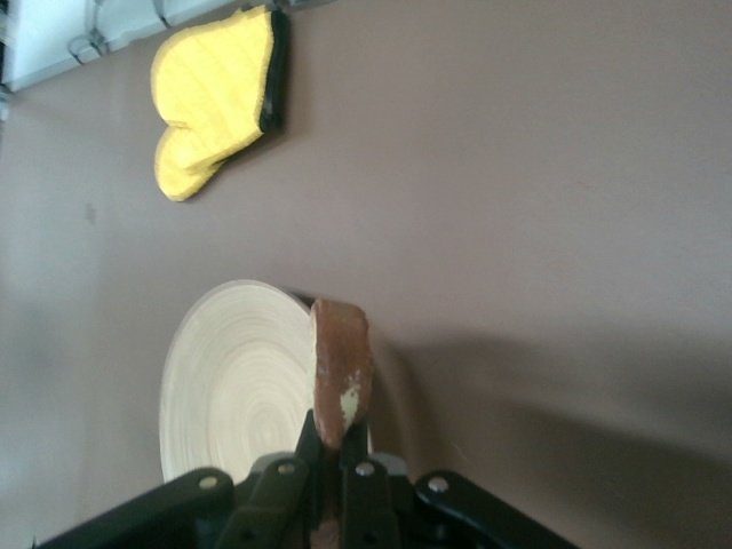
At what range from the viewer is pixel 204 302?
443 millimetres

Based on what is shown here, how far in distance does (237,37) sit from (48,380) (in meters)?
0.740

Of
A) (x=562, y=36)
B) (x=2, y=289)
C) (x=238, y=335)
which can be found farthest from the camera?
(x=2, y=289)

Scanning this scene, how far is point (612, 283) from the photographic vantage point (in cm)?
26.4

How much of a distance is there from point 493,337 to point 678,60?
7.75 inches

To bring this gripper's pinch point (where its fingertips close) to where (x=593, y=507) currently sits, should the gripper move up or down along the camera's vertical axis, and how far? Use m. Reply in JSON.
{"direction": "down", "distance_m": 0.080}

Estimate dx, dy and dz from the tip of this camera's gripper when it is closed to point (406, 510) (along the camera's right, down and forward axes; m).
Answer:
(0.020, -0.002, -0.056)

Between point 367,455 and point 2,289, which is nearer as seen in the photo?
point 367,455

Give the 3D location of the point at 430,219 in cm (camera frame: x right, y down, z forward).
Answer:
(4.7, -4.4, 34.2)

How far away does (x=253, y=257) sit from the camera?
0.470m

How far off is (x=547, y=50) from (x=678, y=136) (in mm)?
102

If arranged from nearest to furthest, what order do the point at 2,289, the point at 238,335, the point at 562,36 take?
the point at 562,36 < the point at 238,335 < the point at 2,289

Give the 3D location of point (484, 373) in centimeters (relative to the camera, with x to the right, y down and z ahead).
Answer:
(8.1, 6.8, 31.0)

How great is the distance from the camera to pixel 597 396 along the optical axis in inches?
10.47

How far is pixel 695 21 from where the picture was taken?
244 millimetres

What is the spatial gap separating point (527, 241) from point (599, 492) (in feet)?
0.523

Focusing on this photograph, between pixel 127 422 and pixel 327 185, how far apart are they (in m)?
0.476

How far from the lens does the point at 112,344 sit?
0.665 metres

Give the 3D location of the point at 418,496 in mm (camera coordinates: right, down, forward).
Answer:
(12, 54, 108)

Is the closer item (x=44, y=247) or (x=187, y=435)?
(x=187, y=435)

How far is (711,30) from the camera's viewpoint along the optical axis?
240 mm

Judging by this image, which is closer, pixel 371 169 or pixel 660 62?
pixel 660 62

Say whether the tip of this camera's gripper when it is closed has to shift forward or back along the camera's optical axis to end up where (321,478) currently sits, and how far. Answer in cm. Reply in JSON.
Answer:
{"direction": "back", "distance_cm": 3.2}

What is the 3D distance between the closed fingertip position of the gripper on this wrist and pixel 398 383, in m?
0.193

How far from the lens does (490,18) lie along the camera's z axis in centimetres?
31.9

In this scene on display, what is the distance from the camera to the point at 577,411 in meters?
0.273

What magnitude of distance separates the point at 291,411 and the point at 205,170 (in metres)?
0.290
